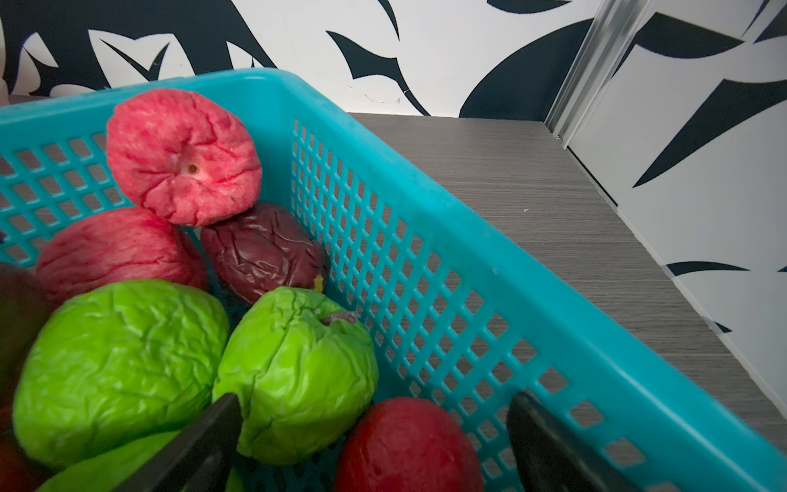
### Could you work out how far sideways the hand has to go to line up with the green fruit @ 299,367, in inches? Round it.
1 inch left, more or less.

